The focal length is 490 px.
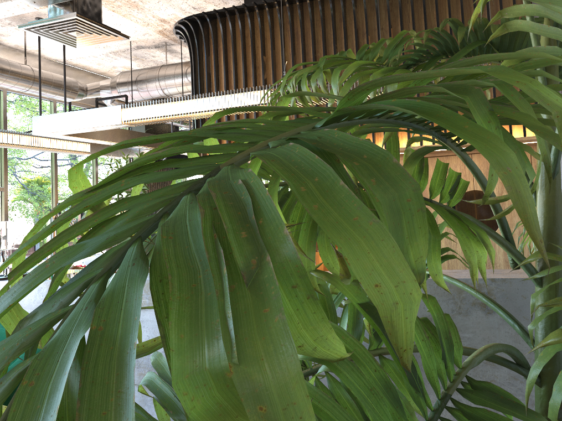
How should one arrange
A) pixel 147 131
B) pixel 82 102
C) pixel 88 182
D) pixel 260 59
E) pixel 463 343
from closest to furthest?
pixel 88 182 → pixel 463 343 → pixel 260 59 → pixel 82 102 → pixel 147 131

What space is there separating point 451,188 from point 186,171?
1.00 m

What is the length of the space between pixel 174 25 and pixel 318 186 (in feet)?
16.7

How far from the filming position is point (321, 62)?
5.84 ft

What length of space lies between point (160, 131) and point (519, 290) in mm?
9962

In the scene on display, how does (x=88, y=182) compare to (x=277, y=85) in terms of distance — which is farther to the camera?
(x=277, y=85)

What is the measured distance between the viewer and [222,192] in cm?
39

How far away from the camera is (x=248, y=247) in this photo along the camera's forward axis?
31 cm

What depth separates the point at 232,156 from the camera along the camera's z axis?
0.53m

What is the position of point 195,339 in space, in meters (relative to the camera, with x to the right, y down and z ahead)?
(-0.05, 0.07, 0.28)

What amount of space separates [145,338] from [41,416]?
10.2 feet

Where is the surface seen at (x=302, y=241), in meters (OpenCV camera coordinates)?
(0.05, 0.06, 1.02)

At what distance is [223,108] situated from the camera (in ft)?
11.5

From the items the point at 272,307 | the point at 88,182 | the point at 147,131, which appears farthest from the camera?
the point at 147,131

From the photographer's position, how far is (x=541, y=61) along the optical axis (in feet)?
2.52

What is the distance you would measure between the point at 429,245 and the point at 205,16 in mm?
4250

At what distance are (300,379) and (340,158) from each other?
26cm

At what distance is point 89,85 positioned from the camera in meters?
8.51

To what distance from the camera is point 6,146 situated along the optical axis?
15.9 ft

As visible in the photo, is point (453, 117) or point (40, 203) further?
point (40, 203)

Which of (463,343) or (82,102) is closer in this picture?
(463,343)

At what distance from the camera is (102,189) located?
1.74ft

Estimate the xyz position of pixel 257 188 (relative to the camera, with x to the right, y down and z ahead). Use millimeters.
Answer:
(-17, -16, 366)
